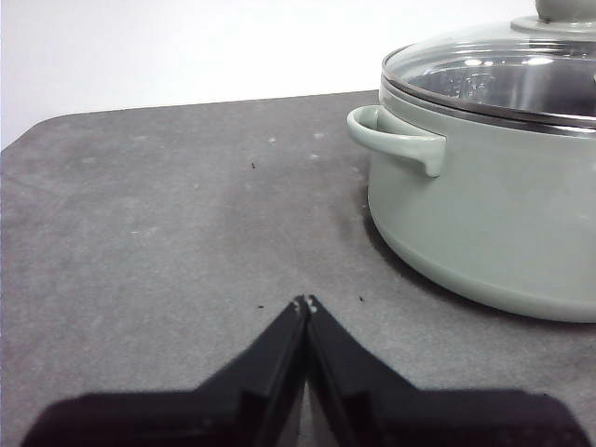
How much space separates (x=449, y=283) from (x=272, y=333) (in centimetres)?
20.8

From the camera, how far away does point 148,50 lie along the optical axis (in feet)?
2.312

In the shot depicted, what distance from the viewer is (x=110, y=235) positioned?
0.394m

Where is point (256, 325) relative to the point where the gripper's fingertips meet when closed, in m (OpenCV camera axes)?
(-0.033, 0.043, 0.158)

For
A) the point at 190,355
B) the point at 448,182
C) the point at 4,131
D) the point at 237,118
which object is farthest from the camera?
the point at 4,131

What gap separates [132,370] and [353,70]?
0.656m

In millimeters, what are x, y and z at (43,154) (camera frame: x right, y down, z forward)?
(-359, -96, 583)

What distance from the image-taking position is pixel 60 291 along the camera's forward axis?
0.328m

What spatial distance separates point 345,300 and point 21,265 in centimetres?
27.4

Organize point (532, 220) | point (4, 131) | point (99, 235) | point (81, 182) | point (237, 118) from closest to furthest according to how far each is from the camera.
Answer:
point (532, 220) < point (99, 235) < point (81, 182) < point (237, 118) < point (4, 131)

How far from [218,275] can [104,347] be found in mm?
95

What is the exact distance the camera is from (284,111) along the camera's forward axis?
2.271 ft

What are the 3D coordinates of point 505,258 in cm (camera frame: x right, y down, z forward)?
(11.6, 2.0, 24.6)

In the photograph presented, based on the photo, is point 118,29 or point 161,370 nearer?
point 161,370

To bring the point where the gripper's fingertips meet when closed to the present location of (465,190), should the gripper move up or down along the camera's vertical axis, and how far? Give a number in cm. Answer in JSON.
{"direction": "up", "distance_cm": 4.6}

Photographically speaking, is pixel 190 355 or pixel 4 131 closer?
pixel 190 355

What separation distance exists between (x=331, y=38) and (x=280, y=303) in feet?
1.879

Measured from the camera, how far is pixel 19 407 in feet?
0.798

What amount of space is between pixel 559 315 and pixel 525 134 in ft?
0.380

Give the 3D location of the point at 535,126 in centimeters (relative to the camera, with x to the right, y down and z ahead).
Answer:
(11.3, -4.8, 20.9)

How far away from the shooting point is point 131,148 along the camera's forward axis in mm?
585

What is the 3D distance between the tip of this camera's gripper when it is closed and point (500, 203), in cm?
15.3

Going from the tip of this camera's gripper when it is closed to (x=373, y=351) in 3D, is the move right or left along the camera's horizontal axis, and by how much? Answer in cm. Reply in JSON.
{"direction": "right", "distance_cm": 4.4}

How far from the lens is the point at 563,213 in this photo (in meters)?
0.219

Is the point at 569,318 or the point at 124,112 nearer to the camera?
the point at 569,318

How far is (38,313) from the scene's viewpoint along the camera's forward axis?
1.011ft

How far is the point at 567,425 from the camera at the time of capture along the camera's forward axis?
5.2cm
